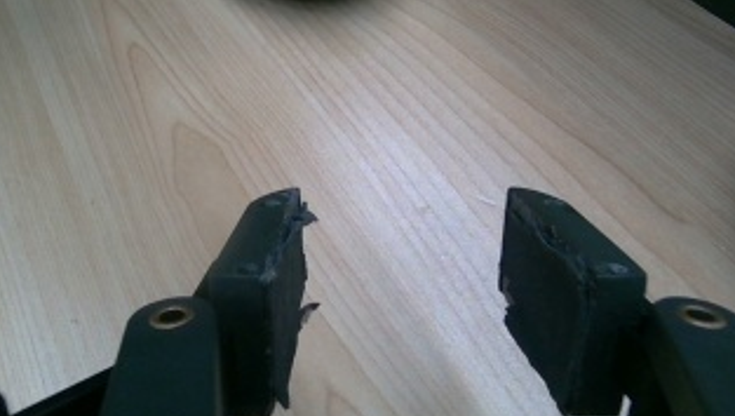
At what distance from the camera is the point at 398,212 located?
18.5 centimetres

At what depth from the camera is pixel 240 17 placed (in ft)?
0.794

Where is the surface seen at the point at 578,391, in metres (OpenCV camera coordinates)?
(0.032, 0.027, 0.077)

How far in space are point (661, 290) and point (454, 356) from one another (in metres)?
0.069

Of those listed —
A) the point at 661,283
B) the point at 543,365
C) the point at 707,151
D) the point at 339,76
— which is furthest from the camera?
the point at 339,76

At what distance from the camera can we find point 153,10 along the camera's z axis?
0.251 meters

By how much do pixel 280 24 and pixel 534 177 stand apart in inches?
5.34

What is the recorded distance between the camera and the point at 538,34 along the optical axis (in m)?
0.218

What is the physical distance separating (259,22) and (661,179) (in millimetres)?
183

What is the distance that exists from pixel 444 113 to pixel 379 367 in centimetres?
10.1

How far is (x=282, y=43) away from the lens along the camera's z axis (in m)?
0.231

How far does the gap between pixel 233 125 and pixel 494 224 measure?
0.112 m

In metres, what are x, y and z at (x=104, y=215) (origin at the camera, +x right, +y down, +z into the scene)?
(-0.103, 0.003, 0.198)

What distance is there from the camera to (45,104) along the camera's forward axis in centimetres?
22.9

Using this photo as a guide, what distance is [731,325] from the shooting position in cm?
6.6

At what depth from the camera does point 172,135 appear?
0.213 m

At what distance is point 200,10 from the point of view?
0.812ft

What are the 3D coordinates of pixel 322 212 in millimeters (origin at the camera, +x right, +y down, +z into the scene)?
(-16, 2, 188)

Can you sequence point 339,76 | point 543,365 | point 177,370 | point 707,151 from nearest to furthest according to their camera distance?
1. point 177,370
2. point 543,365
3. point 707,151
4. point 339,76

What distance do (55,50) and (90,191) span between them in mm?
91

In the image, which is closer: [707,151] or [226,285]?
[226,285]

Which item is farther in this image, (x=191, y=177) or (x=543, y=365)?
(x=191, y=177)
